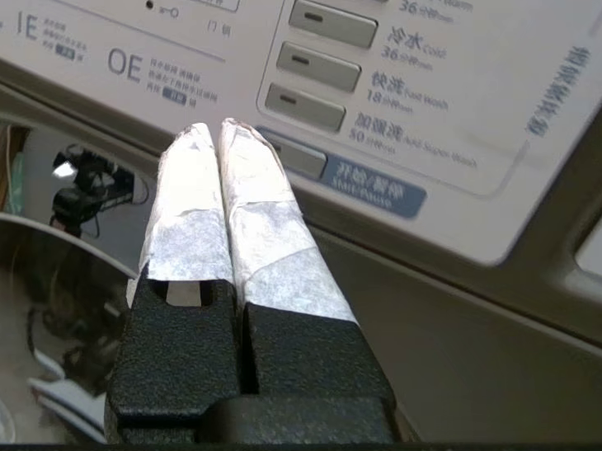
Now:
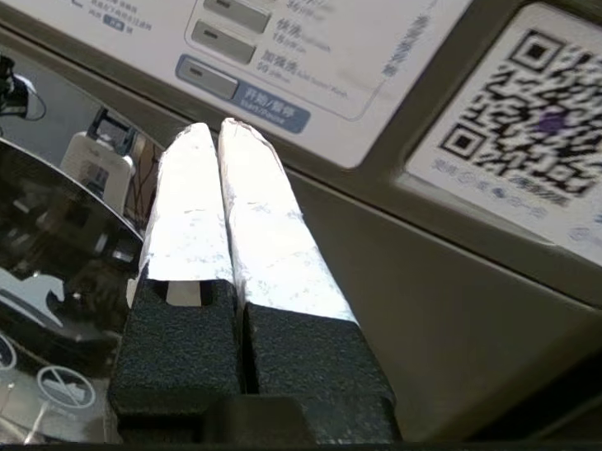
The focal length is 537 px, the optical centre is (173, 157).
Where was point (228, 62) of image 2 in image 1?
[312, 132]
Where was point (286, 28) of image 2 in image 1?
[384, 83]
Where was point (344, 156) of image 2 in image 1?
[479, 247]
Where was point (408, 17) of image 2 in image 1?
[558, 52]
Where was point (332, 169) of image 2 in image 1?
[465, 266]
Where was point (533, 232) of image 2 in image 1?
out of view
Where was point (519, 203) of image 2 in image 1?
out of view
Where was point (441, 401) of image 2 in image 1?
out of view
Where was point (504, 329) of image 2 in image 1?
out of view
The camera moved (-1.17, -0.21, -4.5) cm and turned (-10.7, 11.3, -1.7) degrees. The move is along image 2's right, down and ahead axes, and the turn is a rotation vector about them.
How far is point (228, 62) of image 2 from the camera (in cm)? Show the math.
Match in image 1: (312, 132)
Lens distortion: small
With the camera's turn undone = (312, 132) rotated by (10.7, -11.3, 1.7) degrees = (207, 34)
Disparity in y = 34 − 62 = -28 px
Pixels from centre = 34 − 157 = -123 px
Depth = (focal length × move down − pixels from centre × move ahead) ÷ disparity = (537 × (-0.21) − (-123) × (-4.5)) ÷ (-28) = (-112.77 − 553.5) ÷ (-28) = -666.27 ÷ (-28) = 23.8 cm
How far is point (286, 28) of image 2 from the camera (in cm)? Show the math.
Match in image 1: (384, 83)
Lens distortion: small
With the camera's turn undone = (384, 83) rotated by (10.7, -11.3, 1.7) degrees = (279, -11)
Disparity in y = -11 − 28 = -39 px
Pixels from centre = -11 − 157 = -168 px
Depth = (focal length × move down − pixels from centre × move ahead) ÷ disparity = (537 × (-0.21) − (-168) × (-4.5)) ÷ (-39) = (-112.77 − 756) ÷ (-39) = -868.77 ÷ (-39) = 22.3 cm
